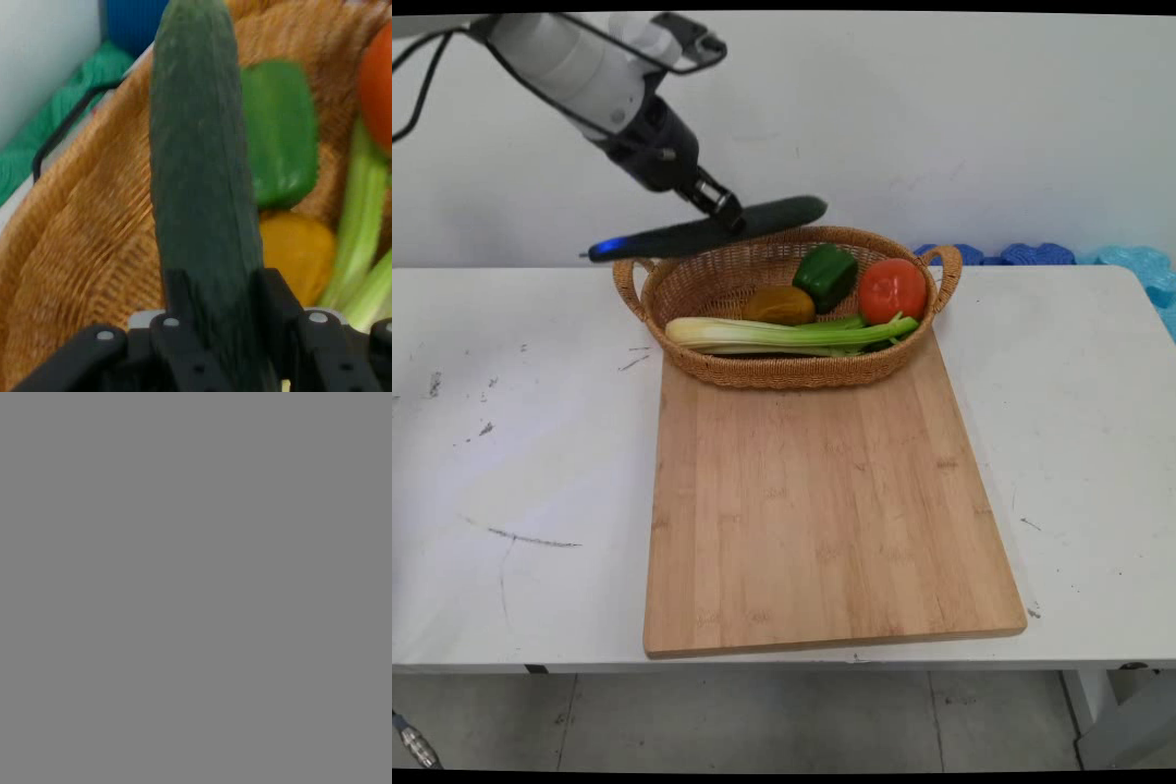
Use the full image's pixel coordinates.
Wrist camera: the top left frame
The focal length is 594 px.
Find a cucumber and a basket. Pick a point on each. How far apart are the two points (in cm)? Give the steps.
Cucumber: at (205, 198), depth ≈ 19.0 cm
Basket: at (65, 266), depth ≈ 35.0 cm
Offset in the image plane ≈ 6.8 cm
Depth offset = 35.0 - 19.0 = 16.0 cm
Straight-line distance = √(offset in the image plane² + depth offset²) = √(6.8² + 16.0²) = 17.4 cm
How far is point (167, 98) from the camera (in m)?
0.207
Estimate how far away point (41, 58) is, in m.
0.617
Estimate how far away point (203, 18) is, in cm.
21.6
